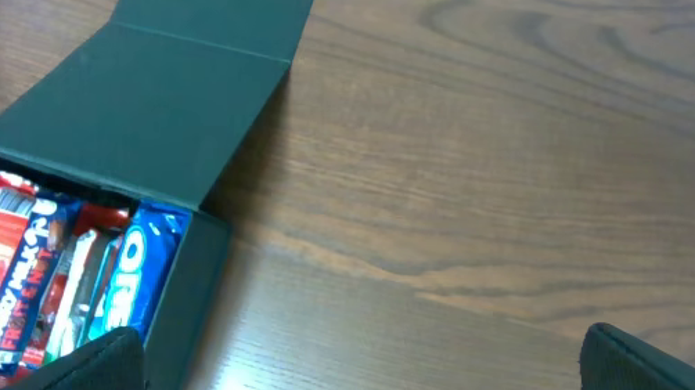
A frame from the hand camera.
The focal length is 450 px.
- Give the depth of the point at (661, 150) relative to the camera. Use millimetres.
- 385 millimeters
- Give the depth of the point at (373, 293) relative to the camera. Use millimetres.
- 381 millimeters
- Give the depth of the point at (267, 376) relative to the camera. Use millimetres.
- 375 millimeters
